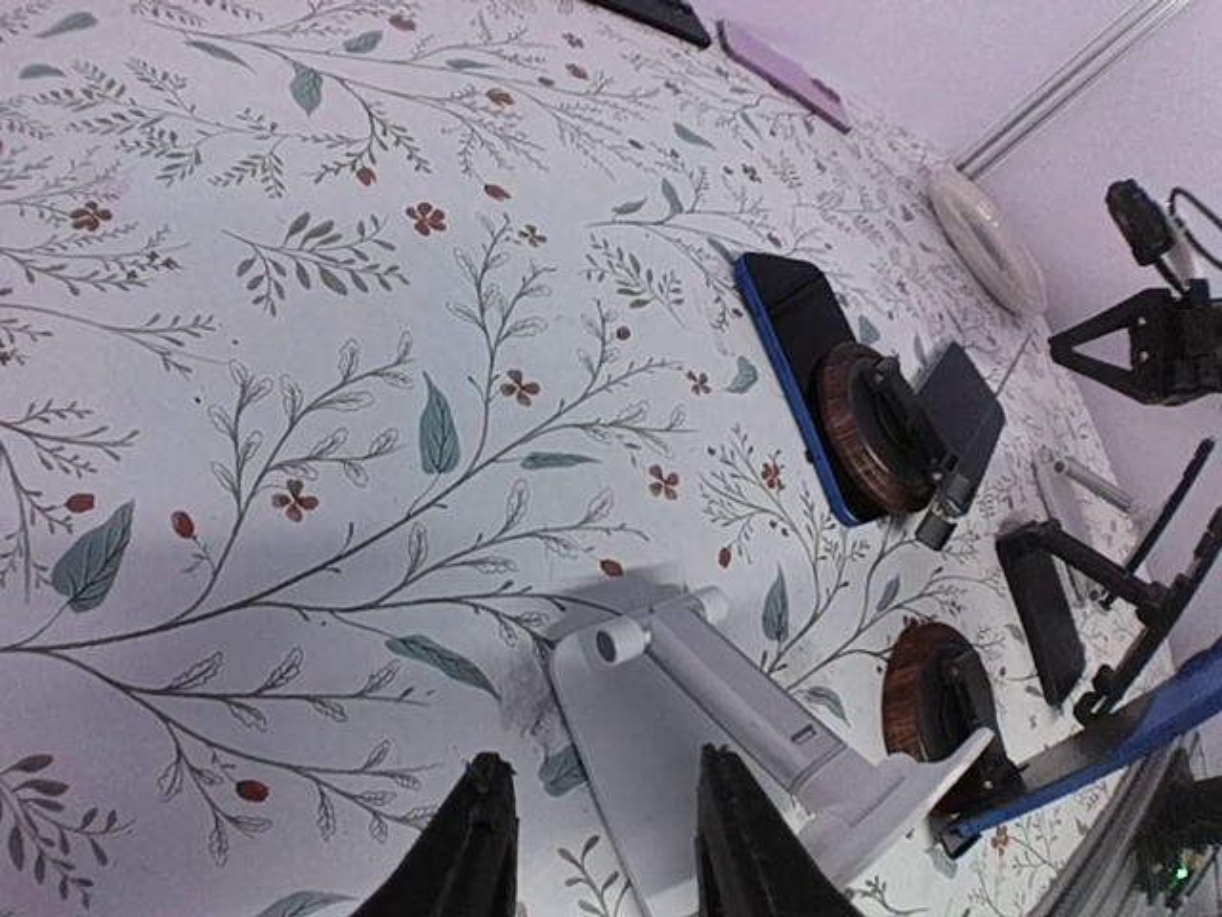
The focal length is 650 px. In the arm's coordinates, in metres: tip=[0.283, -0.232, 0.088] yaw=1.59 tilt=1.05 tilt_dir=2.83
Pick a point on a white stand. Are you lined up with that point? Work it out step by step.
White stand: pixel (694, 677)
Going straight down, the gripper lands at: (452, 775)
Error right in the image: about 0.053 m
Error up in the image: about 0.028 m
Image right, in the arm's axes = (cos(yaw), sin(yaw)) = (cos(1.59), sin(1.59)) = (-0.019, 1.000)
Image up, in the arm's axes = (-sin(yaw), cos(yaw)) = (-1.000, -0.019)
Move = error right * image right + error up * image up = 0.053 * (-0.019, 1.000) + 0.028 * (-1.000, -0.019) = (-0.029, 0.052) m
New position = tip + move = (0.283, -0.232) + (-0.029, 0.052) = (0.254, -0.180) m
Distance to move = sqrt((-0.029)^2 + 0.052^2) = 0.060 m
Lined up (within 0.02 m)? 0.060 >= 0.02, so no
